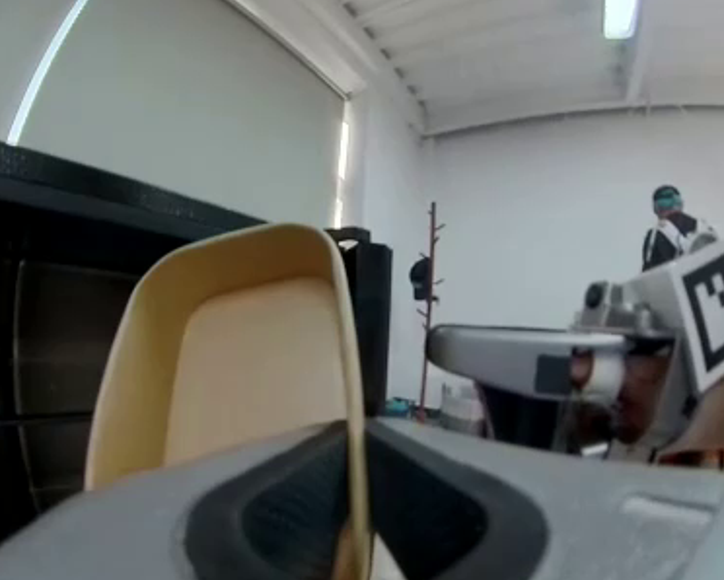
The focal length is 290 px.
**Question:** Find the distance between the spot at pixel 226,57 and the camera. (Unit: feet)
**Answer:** 4

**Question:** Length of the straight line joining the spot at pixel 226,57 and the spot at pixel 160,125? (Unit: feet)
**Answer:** 2

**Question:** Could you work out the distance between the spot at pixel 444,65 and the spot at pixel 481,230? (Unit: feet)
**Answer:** 5

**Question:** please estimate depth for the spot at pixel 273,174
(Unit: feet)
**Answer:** 5

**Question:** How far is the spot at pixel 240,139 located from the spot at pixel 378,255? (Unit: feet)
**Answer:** 5

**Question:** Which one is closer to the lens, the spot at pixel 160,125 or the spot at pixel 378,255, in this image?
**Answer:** spot at pixel 378,255

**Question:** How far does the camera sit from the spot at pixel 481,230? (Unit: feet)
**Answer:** 8

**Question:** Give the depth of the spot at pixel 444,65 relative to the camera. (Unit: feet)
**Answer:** 7

